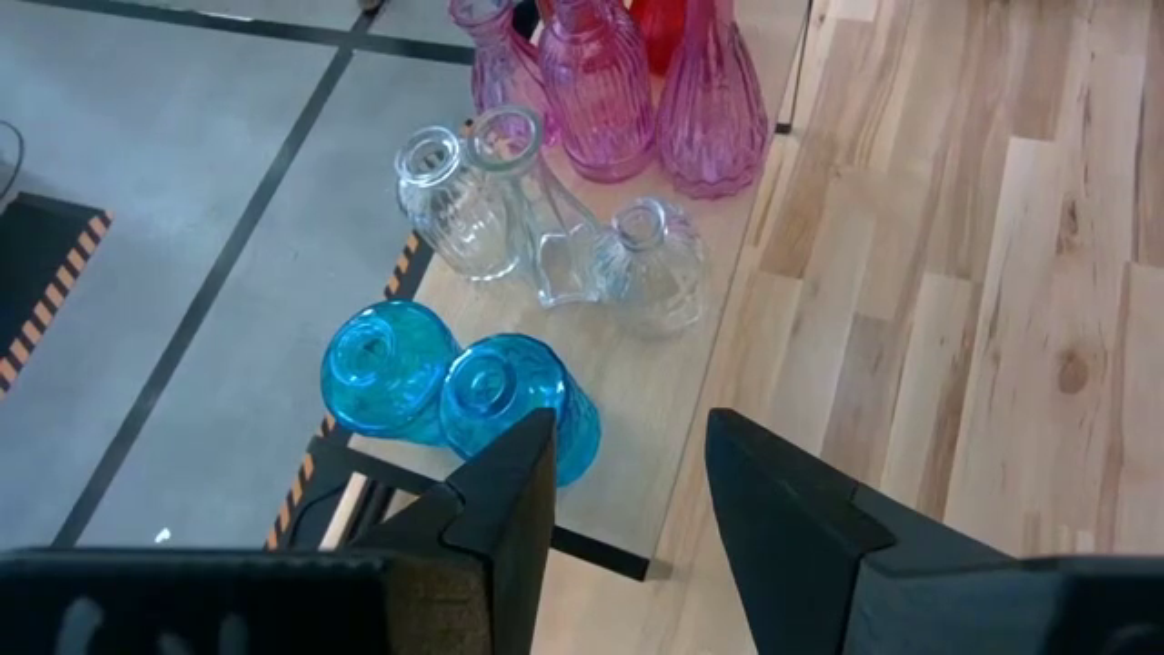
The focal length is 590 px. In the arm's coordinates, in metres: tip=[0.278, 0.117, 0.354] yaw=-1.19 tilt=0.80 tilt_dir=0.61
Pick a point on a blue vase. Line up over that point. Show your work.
Blue vase: pixel (393, 348)
Spot straight below the gripper: (717, 555)
Offset right in the image ≈ -0.133 m
Offset up in the image ≈ 0.080 m
Image right, in the arm's axes = (cos(yaw), sin(yaw)) = (cos(-1.19), sin(-1.19)) = (0.372, -0.928)
Image up, in the arm's axes = (-sin(yaw), cos(yaw)) = (0.928, 0.372)
Move = offset right × image right + offset up × image up = -0.133 × (0.372, -0.928) + 0.080 × (0.928, 0.372) = (0.025, 0.153) m
Goal = tip + move = (0.278, 0.117) + (0.025, 0.153) = (0.303, 0.270) m
Distance to move = √(0.025² + 0.153²) = 0.155 m
Lined up to begin with (within 0.02 m)? 0.155 ≥ 0.02, so no
